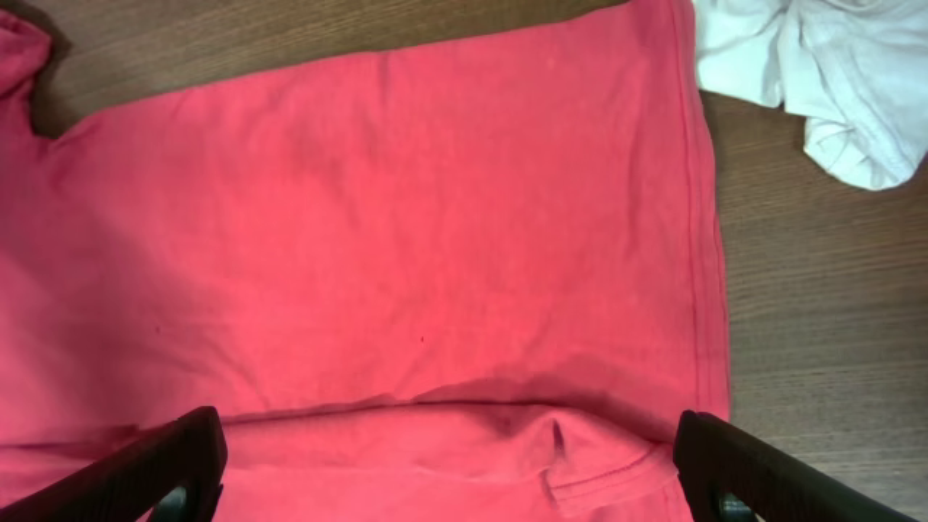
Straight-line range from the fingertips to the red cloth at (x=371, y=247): 20 cm.
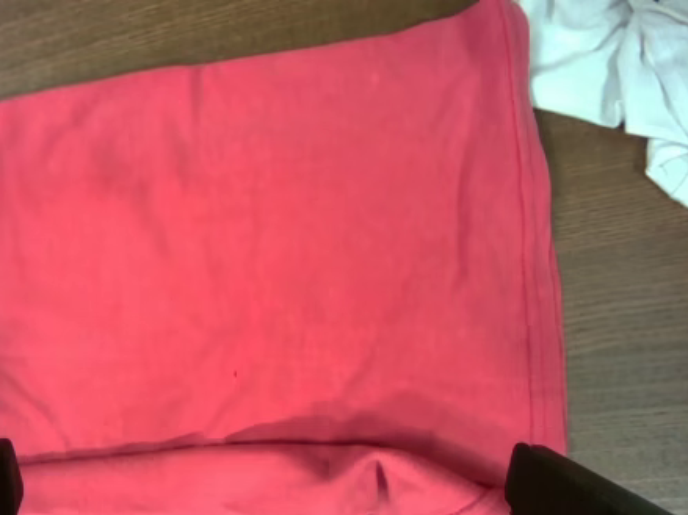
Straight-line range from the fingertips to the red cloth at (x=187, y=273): 19 cm.
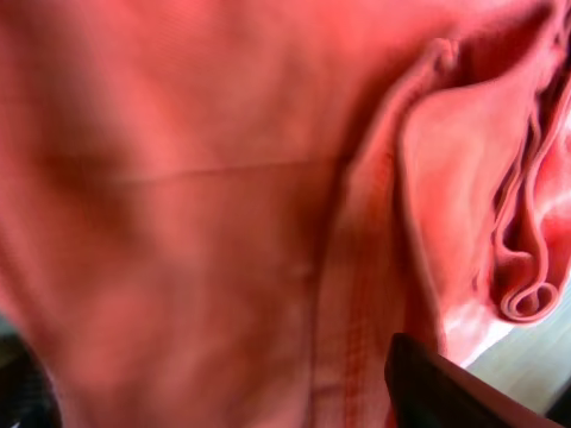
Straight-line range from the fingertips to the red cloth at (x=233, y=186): 4 cm.
